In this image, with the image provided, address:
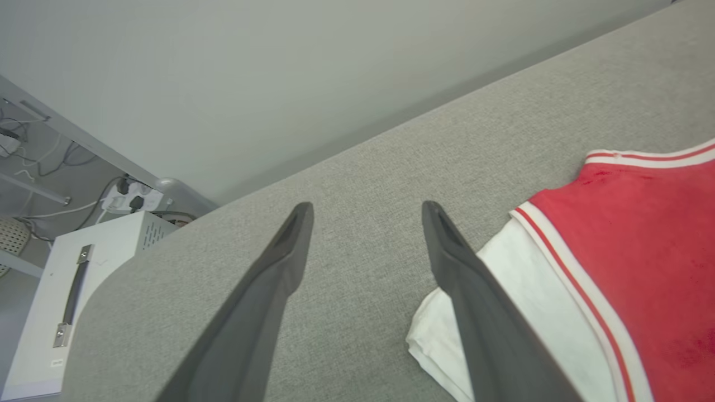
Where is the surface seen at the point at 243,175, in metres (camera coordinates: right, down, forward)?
(-0.228, -0.033, 0.547)

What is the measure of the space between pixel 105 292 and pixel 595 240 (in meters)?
0.45

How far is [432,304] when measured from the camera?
0.19m

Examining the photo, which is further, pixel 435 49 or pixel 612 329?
pixel 435 49

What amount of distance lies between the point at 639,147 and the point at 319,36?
14.64 inches

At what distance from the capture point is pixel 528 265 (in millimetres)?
181

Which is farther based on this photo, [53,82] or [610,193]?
[53,82]

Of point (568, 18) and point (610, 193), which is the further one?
point (568, 18)

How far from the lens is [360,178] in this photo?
0.26 metres

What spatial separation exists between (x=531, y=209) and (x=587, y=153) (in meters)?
0.08

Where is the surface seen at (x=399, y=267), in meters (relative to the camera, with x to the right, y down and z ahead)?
(0.032, 0.058, 0.206)

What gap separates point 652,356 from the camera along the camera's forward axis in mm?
143

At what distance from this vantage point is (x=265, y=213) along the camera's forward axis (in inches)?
10.70

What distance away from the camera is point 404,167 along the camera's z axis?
0.26m

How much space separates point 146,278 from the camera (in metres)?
0.27

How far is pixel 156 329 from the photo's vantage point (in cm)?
23.3

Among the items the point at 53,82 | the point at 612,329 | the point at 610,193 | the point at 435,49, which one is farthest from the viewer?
the point at 435,49

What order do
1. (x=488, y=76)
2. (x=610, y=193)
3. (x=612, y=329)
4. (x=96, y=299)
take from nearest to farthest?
(x=612, y=329), (x=610, y=193), (x=96, y=299), (x=488, y=76)

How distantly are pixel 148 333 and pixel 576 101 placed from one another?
44.8cm

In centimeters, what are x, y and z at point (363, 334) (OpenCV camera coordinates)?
(0.5, 10.0, 18.9)

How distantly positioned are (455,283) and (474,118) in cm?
24.4

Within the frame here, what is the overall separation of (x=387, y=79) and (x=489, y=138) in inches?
10.58

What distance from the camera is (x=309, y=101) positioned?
456 millimetres
